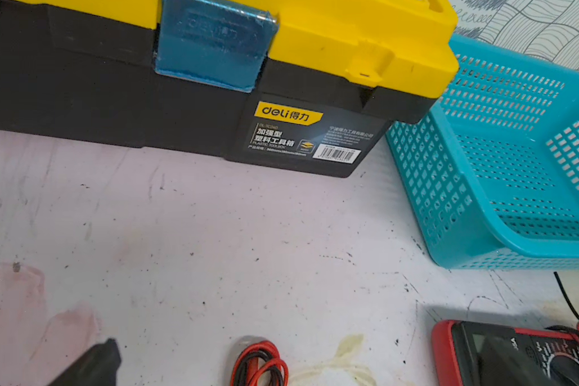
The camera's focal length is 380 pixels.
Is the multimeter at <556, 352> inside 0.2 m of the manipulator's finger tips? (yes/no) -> no
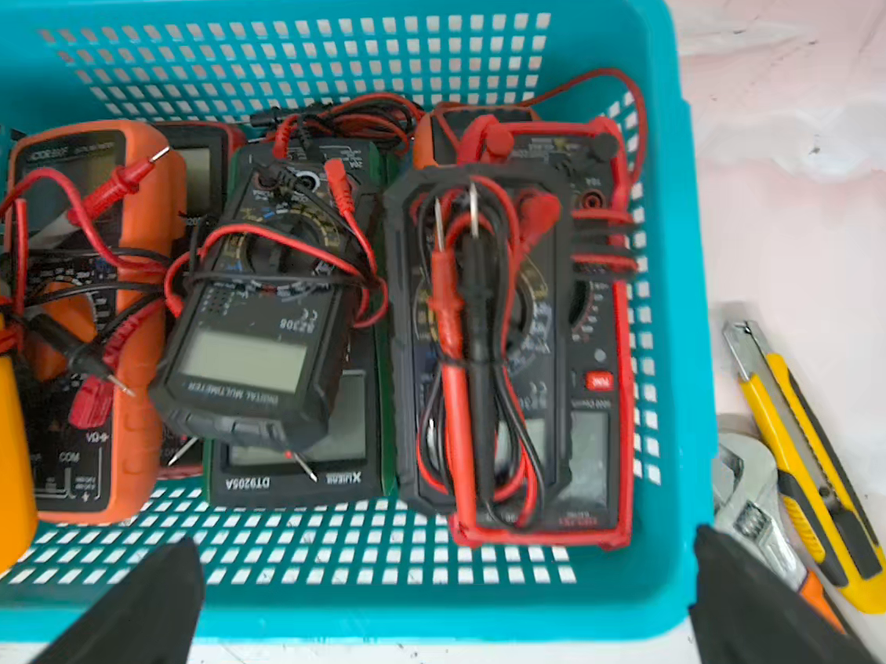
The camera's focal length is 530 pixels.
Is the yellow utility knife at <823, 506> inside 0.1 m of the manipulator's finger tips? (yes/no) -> no
